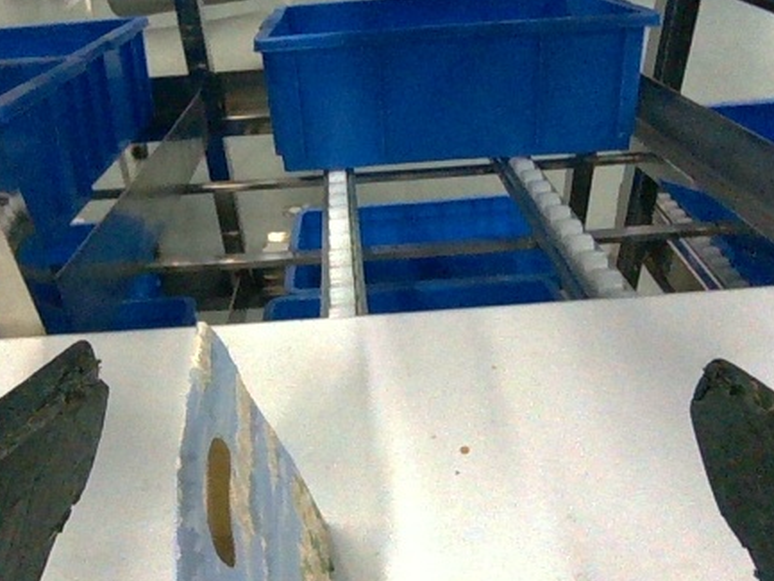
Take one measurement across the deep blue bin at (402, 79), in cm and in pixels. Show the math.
Physical size ≈ 43.8 cm
Opposite edges: (268, 89), (637, 64)
Apparent size = √((637 − 268)² + (89 − 64)²) = 370 px
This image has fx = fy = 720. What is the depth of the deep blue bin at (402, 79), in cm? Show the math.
Depth = focal length × physical size / apparent size = 720 × 43.8 / 370 = 85.2 cm
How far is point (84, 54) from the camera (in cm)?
84.5
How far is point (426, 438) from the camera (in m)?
0.401
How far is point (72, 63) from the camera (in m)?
0.789
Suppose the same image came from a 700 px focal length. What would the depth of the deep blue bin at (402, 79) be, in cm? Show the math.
Depth = focal length × physical size / apparent size = 700 × 43.8 / 370 = 82.9 cm
